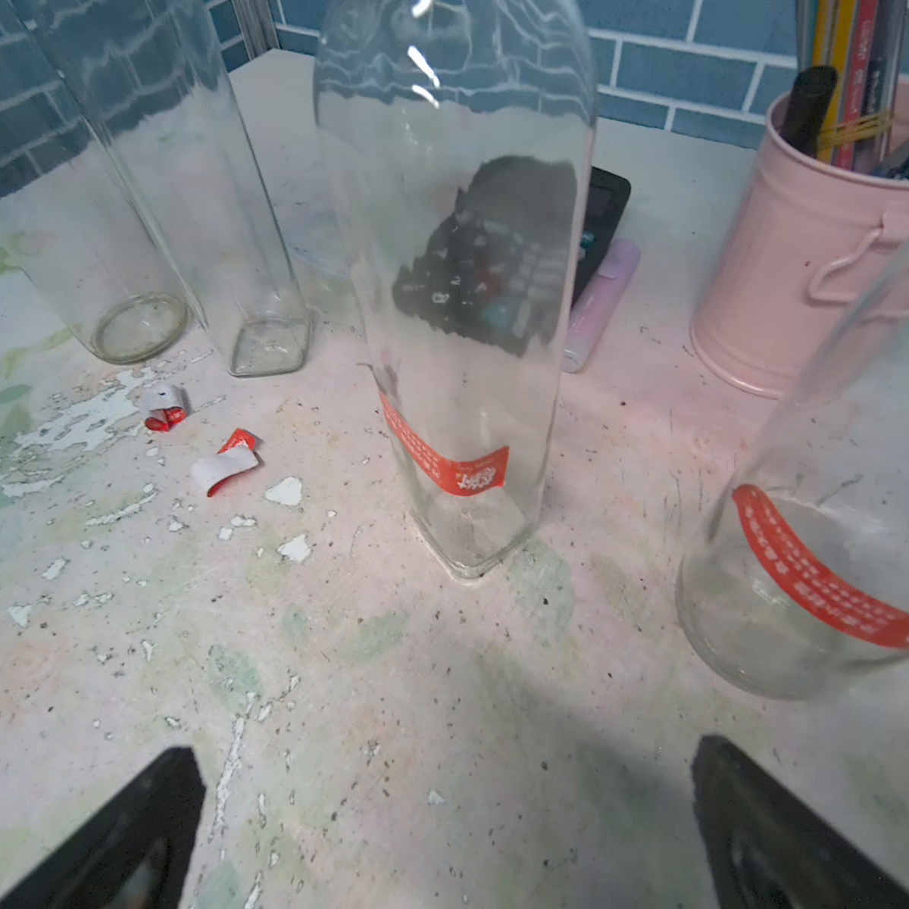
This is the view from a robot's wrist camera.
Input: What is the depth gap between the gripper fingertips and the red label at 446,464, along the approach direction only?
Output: About 99 mm along the axis.
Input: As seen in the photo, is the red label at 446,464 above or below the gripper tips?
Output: The red label at 446,464 appears above the gripper tips in the photo.
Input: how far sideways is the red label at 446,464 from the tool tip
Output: Looks like 4 mm right.
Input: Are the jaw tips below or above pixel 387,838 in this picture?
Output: In the picture, the jaw tips are above pixel 387,838.
